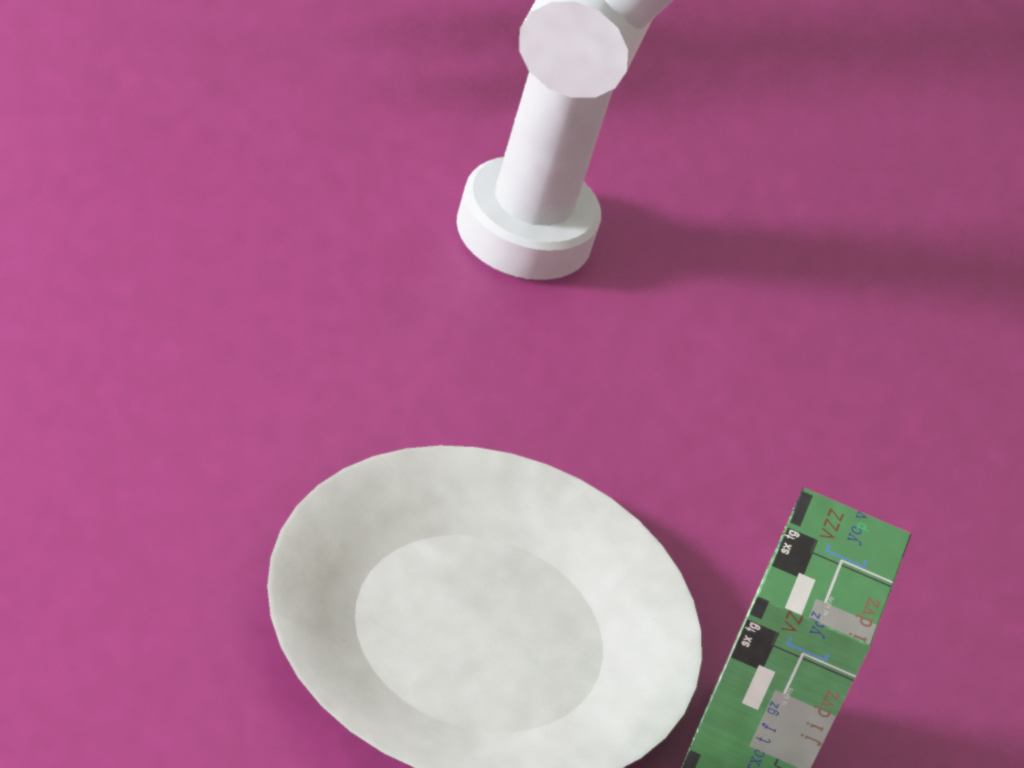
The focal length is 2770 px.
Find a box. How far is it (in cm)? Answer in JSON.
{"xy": [801, 639], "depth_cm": 147.3}
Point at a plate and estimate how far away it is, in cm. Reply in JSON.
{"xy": [483, 613], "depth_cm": 164.4}
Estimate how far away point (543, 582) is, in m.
1.673
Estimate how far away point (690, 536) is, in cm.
173.4
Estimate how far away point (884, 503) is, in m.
1.794
